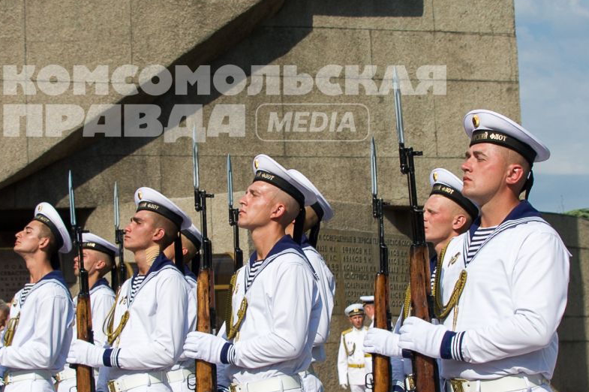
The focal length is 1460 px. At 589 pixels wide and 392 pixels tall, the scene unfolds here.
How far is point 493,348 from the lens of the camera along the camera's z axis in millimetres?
4821

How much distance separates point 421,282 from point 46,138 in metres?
10.9

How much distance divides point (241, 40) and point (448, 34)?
2.73 meters

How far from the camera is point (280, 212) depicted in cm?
626

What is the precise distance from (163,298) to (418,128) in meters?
11.6

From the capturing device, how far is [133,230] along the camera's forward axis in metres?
7.13

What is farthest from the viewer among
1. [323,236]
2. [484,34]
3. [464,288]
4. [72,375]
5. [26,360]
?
[484,34]

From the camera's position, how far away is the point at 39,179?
1648 centimetres

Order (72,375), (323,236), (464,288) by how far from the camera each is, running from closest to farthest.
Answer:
(464,288) < (72,375) < (323,236)

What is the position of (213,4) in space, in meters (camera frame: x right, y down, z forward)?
(-0.93, -2.22, 16.80)

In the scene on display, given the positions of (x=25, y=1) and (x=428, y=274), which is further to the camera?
(x=25, y=1)

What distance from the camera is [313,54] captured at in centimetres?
1779

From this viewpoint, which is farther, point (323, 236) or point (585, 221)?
point (585, 221)

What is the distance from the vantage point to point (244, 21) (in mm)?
17143

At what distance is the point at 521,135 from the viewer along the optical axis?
5231 millimetres

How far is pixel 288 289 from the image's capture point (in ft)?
19.7

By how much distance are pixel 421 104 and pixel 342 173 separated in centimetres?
139

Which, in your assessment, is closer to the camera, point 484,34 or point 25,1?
point 25,1

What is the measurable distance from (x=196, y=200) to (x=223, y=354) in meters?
1.66

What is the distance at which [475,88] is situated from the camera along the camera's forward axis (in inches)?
729

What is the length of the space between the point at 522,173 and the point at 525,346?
27.6 inches

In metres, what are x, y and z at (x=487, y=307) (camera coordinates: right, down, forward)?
(0.65, 0.37, 5.03)

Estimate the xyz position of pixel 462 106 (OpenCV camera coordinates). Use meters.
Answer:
(2.09, -1.13, 18.41)
